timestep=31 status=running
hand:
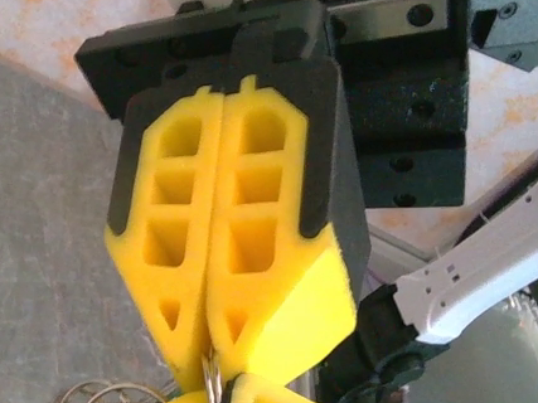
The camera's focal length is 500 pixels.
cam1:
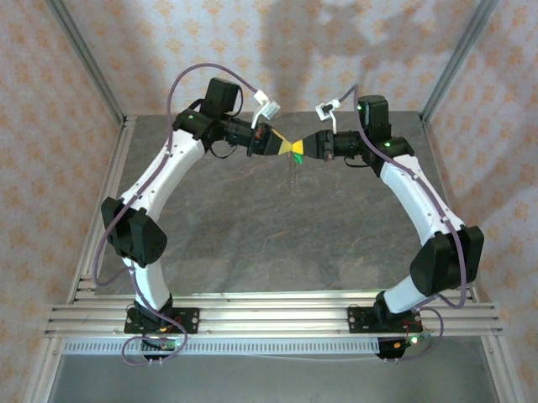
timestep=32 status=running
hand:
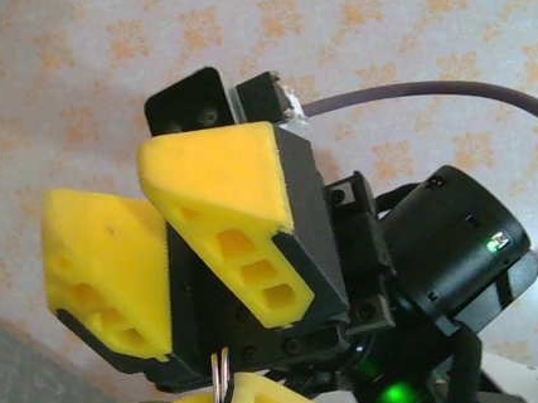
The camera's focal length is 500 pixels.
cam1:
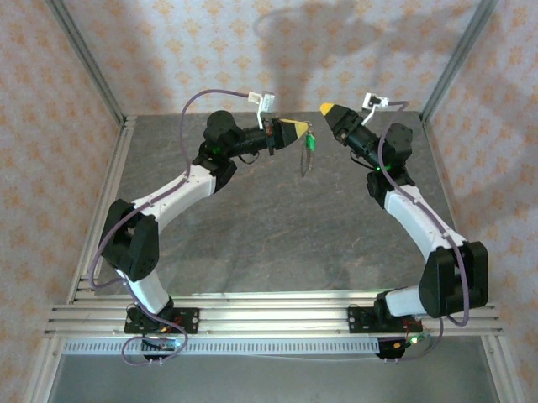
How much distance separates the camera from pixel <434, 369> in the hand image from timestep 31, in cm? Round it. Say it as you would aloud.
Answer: seventy centimetres
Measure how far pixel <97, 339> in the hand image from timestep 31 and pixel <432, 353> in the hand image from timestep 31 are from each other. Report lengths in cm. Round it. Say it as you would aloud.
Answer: thirty-two centimetres
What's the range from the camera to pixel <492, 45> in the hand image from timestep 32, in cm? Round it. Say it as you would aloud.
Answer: sixty-two centimetres
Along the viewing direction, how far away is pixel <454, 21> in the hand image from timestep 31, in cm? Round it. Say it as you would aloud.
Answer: thirteen centimetres
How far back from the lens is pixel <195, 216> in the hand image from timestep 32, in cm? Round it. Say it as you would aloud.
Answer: twelve centimetres
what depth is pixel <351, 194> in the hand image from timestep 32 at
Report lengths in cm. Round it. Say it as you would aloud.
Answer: nineteen centimetres
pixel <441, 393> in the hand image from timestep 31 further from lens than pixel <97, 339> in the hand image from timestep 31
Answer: yes
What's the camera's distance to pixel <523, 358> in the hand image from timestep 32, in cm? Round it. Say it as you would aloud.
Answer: sixty-nine centimetres
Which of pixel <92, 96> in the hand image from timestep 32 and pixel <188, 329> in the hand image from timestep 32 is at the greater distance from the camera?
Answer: pixel <92, 96> in the hand image from timestep 32
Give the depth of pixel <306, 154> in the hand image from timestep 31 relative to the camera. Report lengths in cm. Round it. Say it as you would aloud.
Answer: ten centimetres
